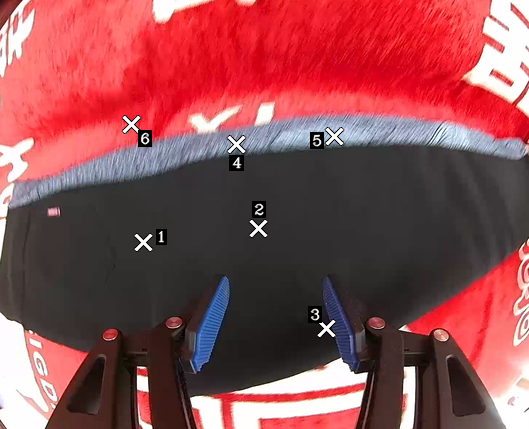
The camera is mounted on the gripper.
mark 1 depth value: 0.161 m
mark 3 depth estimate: 0.137 m
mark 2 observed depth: 0.160 m
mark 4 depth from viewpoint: 0.178 m
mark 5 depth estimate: 0.179 m
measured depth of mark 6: 0.182 m
